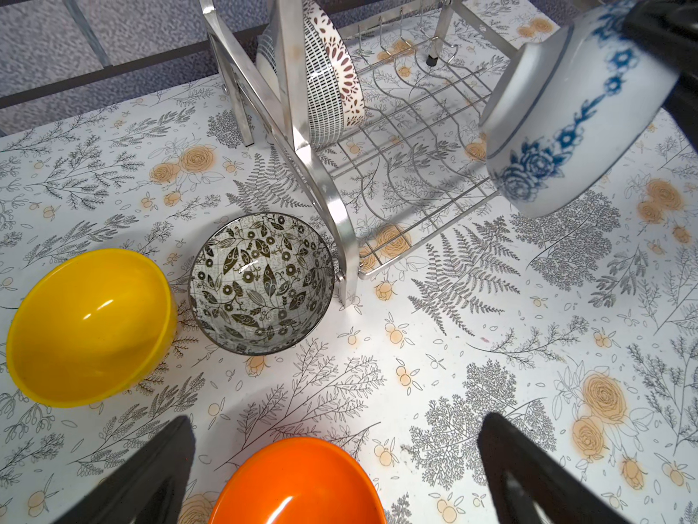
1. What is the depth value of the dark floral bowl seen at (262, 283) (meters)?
0.288
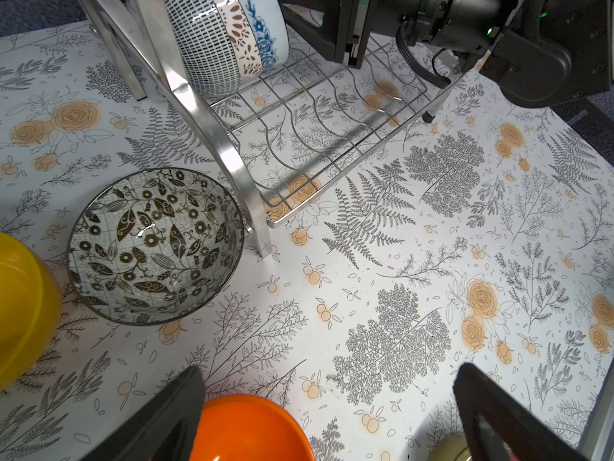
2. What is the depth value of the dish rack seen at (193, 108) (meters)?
0.152
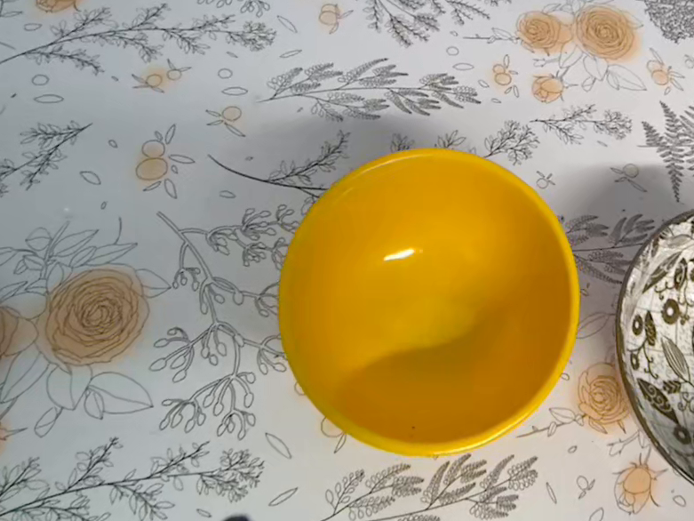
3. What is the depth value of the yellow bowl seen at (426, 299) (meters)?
0.274
